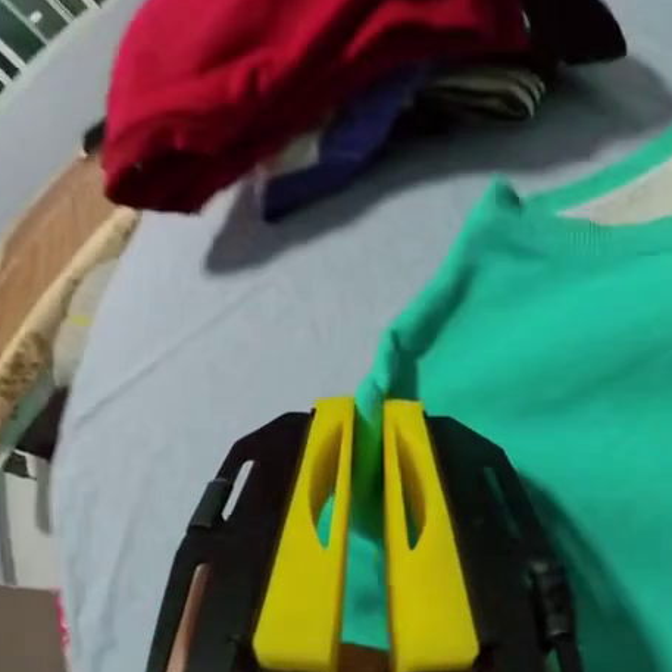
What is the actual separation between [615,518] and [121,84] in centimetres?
41.0

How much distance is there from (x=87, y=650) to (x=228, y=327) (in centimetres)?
24.1

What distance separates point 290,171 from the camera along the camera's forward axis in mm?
293

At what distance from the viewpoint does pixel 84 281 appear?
118.4 cm

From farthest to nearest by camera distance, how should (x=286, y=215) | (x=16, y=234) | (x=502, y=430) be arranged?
1. (x=16, y=234)
2. (x=286, y=215)
3. (x=502, y=430)

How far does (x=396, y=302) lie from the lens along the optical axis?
0.223 meters

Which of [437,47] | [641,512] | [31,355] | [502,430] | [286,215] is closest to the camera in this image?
[641,512]

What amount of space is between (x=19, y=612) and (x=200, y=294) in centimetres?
161.4

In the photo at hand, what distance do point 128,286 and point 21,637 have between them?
5.193 ft

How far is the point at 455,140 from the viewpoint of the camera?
0.274 metres

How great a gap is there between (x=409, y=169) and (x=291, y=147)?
0.085 m

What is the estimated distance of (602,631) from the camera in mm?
96

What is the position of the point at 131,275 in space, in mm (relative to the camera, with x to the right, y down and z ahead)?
(-199, -64, 381)

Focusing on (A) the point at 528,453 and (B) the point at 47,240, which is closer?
(A) the point at 528,453

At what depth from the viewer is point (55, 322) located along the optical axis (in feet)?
4.217

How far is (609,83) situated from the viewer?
0.247 metres

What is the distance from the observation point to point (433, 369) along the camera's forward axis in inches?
7.17

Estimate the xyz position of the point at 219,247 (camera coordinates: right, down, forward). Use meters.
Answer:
(-0.093, -0.073, 0.328)

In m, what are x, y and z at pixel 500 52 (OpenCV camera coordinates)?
(0.102, -0.191, 0.228)

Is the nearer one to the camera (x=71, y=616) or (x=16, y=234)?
(x=71, y=616)

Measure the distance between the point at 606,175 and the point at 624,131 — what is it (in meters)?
0.060

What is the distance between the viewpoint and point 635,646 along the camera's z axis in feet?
0.290

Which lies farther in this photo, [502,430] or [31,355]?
[31,355]
